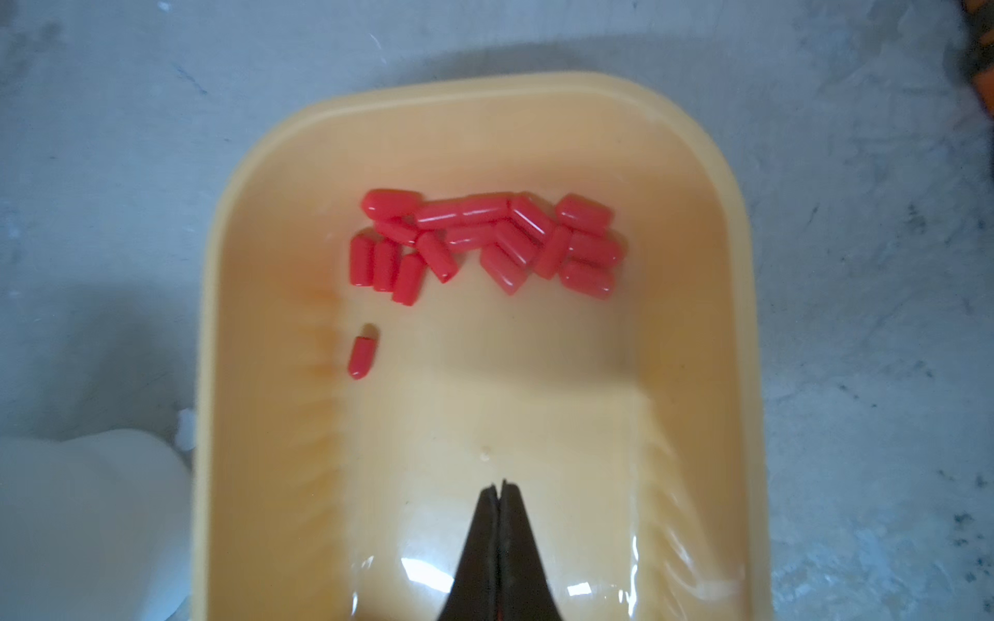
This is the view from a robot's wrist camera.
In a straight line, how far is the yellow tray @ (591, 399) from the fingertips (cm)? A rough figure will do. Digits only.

7

